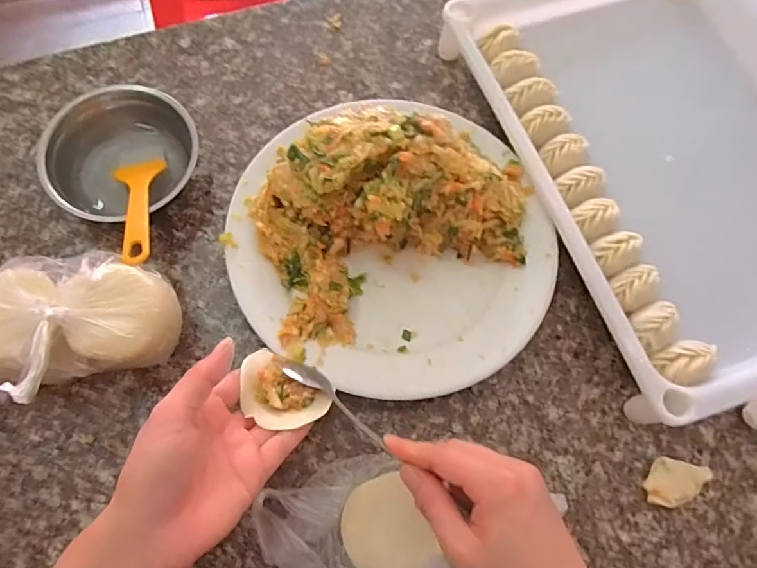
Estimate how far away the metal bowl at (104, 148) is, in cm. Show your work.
Edges: (35, 153), (198, 153)
Physical span ≈ 13.2 cm
Span in the image = 198 − 35 = 163 px
Focal length ≈ 490 px
Depth = focal length × physical span ÷ span in the image = 490 × 13.2 ÷ 163 = 39.7 cm
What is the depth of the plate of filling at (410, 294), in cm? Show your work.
Edges: (224, 249), (559, 249)
Physical span ≈ 23.9 cm
Span in the image = 559 − 224 = 335 px
Depth = focal length × physical span ÷ span in the image = 490 × 23.9 ÷ 335 = 35.0 cm
